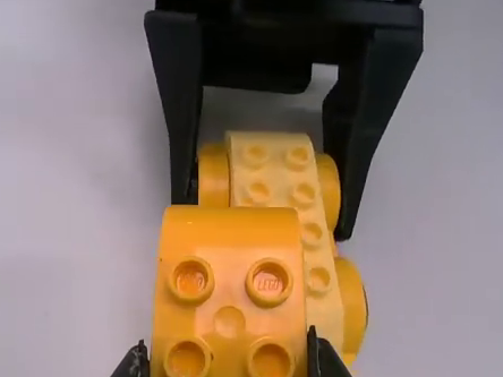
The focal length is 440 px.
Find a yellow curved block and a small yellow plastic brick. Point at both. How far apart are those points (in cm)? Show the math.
Yellow curved block: at (212, 156), depth ≈ 17.5 cm
Small yellow plastic brick: at (255, 365), depth ≈ 8.9 cm
Difference across the image ≈ 5.3 cm
Depth difference = 17.5 - 8.9 = 8.6 cm
Distance = √(difference across the image² + depth difference²) = √(5.3² + 8.6²) = 10.1 cm
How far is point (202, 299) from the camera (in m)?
0.092
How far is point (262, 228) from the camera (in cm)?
10.2
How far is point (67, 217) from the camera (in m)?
0.189
